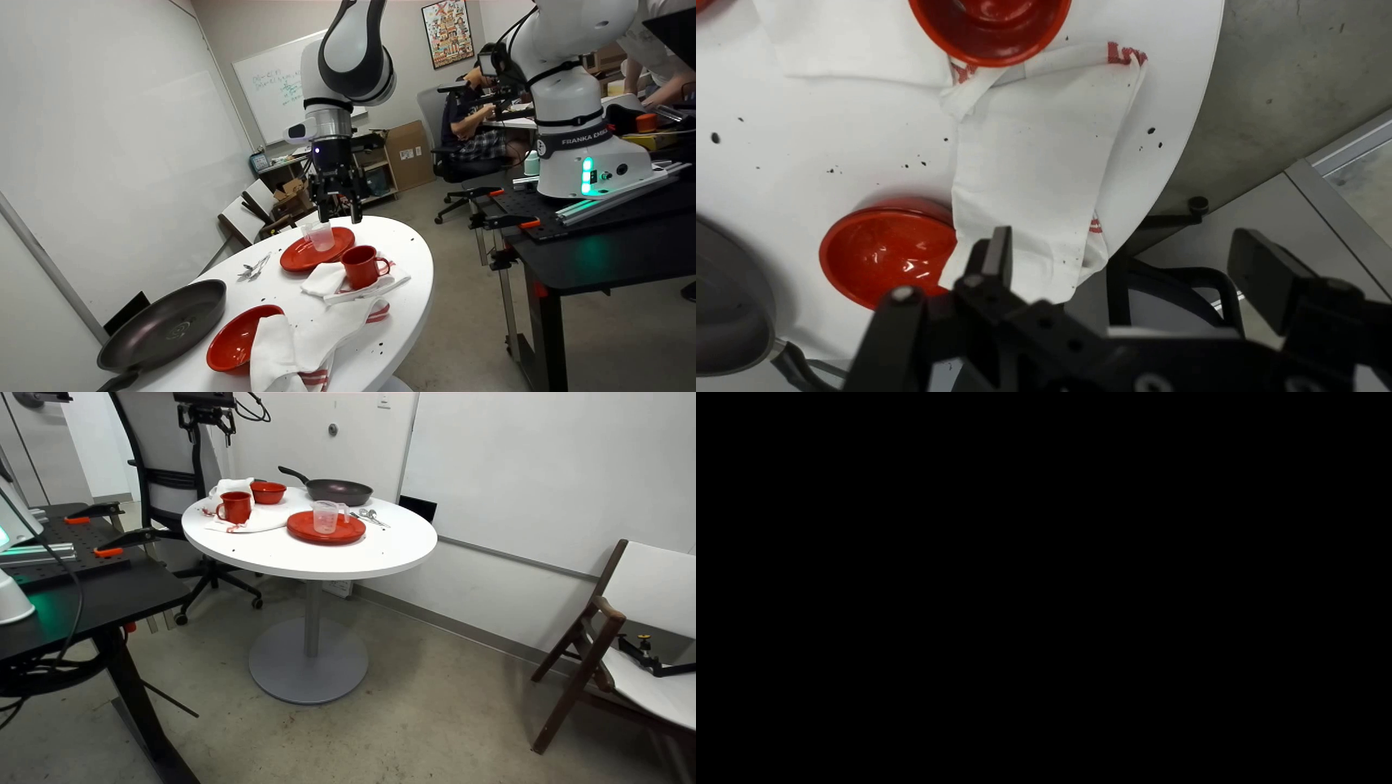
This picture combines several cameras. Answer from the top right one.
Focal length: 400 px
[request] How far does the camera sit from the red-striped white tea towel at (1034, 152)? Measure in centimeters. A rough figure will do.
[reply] It's 38 centimeters away.
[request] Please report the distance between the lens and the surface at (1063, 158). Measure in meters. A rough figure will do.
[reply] About 0.37 meters.
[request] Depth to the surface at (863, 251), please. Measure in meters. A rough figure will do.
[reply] It's roughly 0.46 meters from the lens.
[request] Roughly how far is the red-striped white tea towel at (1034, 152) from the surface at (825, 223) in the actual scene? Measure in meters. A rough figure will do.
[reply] Estimated: 0.26 meters.
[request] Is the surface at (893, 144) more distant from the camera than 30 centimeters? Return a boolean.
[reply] True
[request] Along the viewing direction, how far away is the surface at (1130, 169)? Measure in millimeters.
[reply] 396 millimeters or so.
